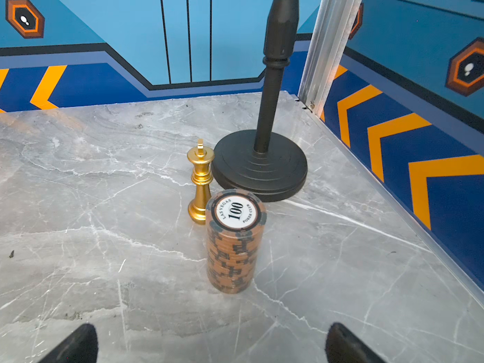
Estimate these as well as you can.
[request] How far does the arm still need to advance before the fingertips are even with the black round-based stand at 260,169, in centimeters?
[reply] Roughly 19.0 centimeters.
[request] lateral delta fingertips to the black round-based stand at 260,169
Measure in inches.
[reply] 2.1 inches to the right.
